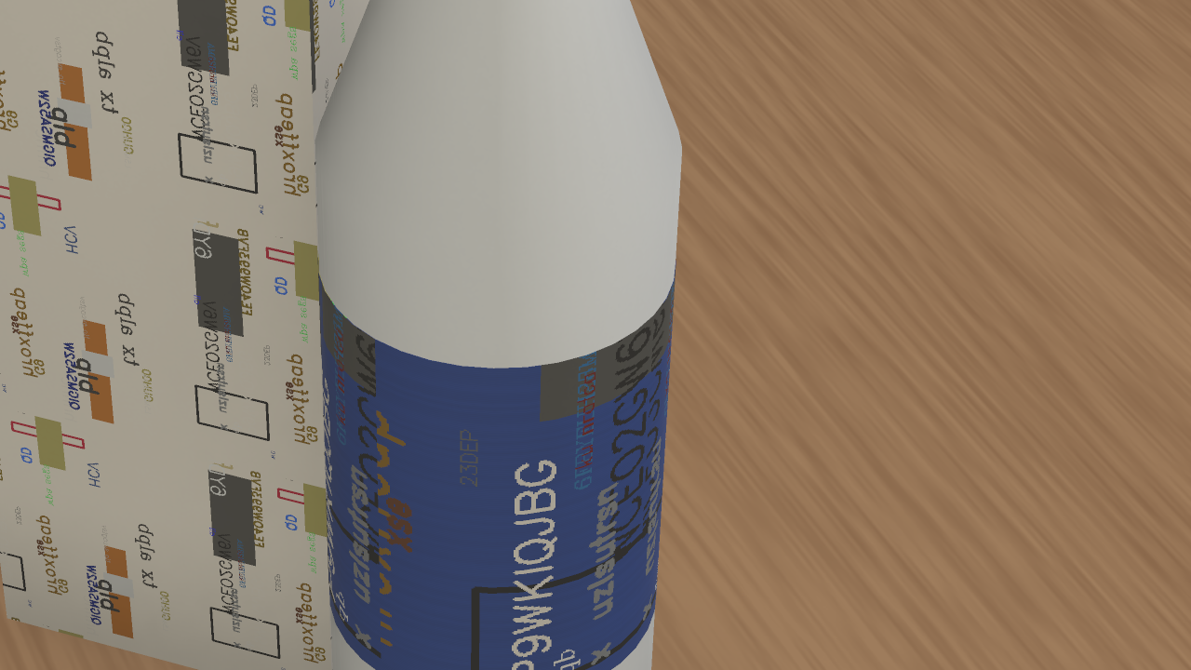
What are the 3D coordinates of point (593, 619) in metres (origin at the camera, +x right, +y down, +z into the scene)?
(0.000, 0.050, 0.505)

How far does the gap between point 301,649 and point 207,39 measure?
0.442ft

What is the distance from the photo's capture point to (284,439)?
52.5 centimetres

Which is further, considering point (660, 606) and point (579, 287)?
point (660, 606)

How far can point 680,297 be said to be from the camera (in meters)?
0.673

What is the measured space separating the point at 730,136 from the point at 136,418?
0.236 m

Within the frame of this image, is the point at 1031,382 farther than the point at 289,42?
Yes

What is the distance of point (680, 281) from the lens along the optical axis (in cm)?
67.8

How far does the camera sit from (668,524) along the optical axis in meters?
0.609

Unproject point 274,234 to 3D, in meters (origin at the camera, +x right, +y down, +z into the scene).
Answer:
(-0.055, -0.017, 0.497)

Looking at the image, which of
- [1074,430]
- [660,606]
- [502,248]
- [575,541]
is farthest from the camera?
[1074,430]

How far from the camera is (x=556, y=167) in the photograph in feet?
1.466

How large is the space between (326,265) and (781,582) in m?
0.159

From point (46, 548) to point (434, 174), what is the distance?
0.513 feet

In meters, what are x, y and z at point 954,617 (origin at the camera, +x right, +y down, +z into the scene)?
(0.073, 0.057, 0.589)

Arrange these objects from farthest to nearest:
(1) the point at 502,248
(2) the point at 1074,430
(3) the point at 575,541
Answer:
(2) the point at 1074,430
(3) the point at 575,541
(1) the point at 502,248

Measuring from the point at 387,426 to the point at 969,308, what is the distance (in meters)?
0.231

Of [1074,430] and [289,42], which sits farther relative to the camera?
[1074,430]

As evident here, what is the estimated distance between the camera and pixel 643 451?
0.492 m

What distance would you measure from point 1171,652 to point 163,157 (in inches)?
9.03

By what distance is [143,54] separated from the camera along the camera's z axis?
48.3 centimetres

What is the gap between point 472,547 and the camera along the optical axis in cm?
48.7

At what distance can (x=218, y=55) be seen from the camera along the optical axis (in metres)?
0.478
